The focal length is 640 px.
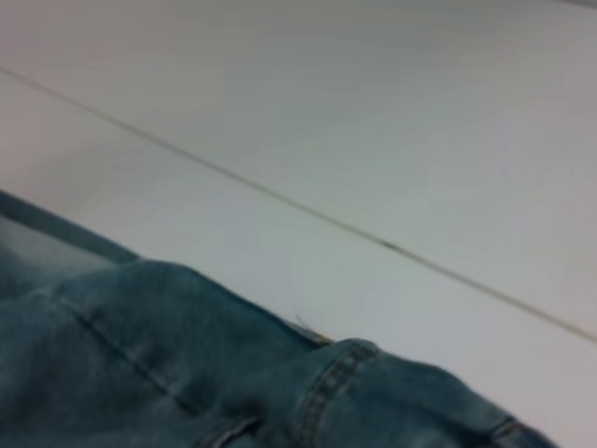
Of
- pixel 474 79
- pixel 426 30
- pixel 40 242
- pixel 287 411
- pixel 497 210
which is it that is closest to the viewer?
pixel 287 411

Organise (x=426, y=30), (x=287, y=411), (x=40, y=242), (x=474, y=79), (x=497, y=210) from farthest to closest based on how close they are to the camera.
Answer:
(x=426, y=30) → (x=474, y=79) → (x=497, y=210) → (x=40, y=242) → (x=287, y=411)

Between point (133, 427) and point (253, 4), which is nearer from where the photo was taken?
point (133, 427)

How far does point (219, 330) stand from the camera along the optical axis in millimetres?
289

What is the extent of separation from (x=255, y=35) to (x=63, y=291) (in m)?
0.490

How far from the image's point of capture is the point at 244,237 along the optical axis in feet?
1.372

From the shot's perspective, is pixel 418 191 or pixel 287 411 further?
pixel 418 191

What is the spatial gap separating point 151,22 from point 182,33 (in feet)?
0.164

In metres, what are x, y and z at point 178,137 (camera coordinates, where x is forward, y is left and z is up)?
(0.522, 0.097, 0.070)

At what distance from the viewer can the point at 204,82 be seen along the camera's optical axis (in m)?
0.609

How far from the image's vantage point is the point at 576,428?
30.4 centimetres

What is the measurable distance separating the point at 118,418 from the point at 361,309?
0.152m

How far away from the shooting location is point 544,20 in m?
0.770

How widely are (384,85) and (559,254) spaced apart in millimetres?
267

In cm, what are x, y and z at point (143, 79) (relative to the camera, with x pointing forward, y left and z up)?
(61.0, 14.5, 13.7)

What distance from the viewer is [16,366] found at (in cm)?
26.2

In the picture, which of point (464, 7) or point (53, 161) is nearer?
point (53, 161)

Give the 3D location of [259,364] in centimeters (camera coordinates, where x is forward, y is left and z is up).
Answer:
(27.9, 1.7, -6.1)

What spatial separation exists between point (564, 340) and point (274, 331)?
16.6 centimetres

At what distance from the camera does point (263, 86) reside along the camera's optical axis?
1.987 feet

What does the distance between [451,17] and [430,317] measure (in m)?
0.517

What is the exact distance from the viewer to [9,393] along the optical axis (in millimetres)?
258

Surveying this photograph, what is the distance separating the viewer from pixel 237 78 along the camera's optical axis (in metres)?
0.620
